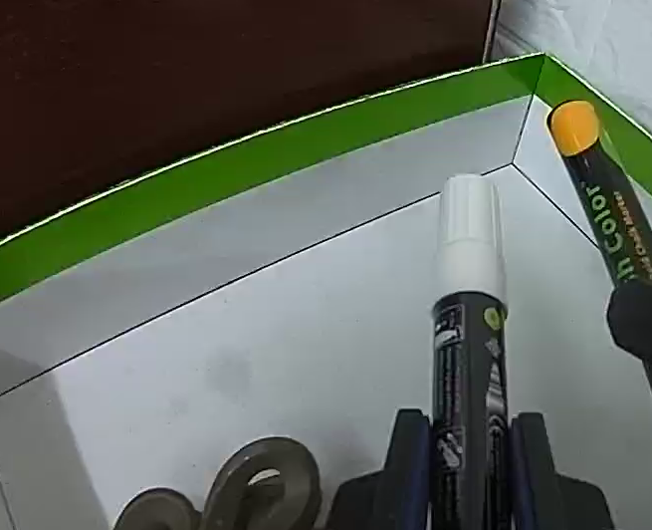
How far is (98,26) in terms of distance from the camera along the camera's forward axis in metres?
0.149

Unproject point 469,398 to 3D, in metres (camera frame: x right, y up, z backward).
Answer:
(0.027, -0.026, -0.112)

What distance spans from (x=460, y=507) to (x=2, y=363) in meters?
0.172

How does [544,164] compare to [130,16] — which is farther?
[544,164]

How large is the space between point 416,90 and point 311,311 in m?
0.091

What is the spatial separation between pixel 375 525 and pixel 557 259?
19.5cm

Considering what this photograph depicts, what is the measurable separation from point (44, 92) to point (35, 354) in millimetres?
97

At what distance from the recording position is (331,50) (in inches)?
7.69

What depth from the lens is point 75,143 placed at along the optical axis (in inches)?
6.72

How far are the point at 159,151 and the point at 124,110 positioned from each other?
0.83 inches

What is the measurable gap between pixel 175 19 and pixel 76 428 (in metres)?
0.139

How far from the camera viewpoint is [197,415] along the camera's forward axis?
0.207 meters

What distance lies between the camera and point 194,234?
21.1 cm

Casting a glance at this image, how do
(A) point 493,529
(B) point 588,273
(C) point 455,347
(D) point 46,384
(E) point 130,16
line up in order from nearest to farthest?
(A) point 493,529
(C) point 455,347
(E) point 130,16
(D) point 46,384
(B) point 588,273

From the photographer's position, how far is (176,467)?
0.195m

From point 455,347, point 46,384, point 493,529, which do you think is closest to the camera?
point 493,529

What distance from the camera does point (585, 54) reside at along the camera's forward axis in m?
0.216

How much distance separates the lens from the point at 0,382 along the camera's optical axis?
203 mm

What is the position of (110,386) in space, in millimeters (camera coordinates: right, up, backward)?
(-81, -43, -212)

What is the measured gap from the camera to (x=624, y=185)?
0.476ft

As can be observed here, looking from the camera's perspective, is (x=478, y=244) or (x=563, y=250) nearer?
(x=478, y=244)

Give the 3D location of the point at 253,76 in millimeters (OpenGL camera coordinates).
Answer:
(-25, 59, -188)

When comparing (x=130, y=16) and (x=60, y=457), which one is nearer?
(x=130, y=16)
